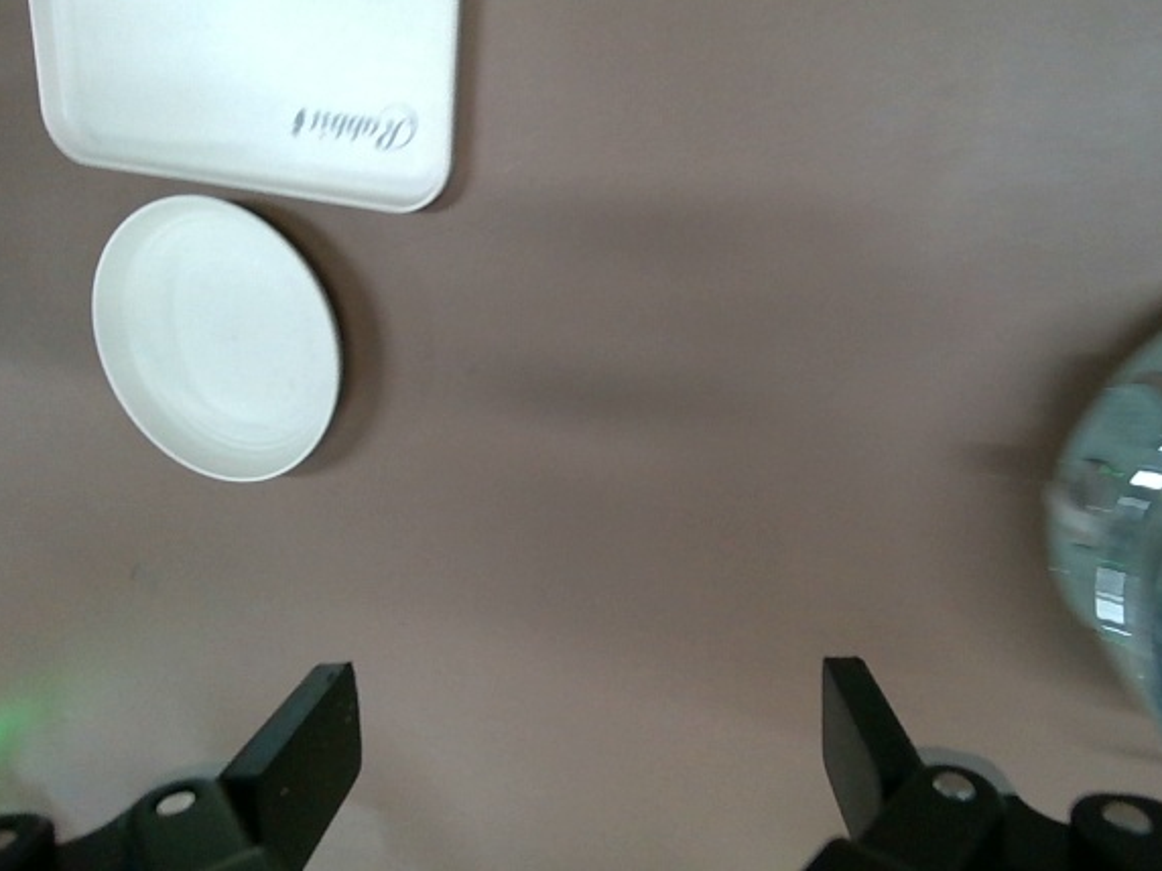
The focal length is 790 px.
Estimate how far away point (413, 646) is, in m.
0.58
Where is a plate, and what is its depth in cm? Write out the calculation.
Location: (212, 313)
Opposite edges: (133, 213), (299, 462)
Span in pixels = √((299 - 133)² + (462 - 213)²) = 299 px
Physical span ≈ 20.0 cm
Depth = focal length × physical span / span in pixels = 790 × 20.0 / 299 = 52.8 cm
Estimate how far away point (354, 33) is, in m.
0.46
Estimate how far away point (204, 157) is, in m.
0.51
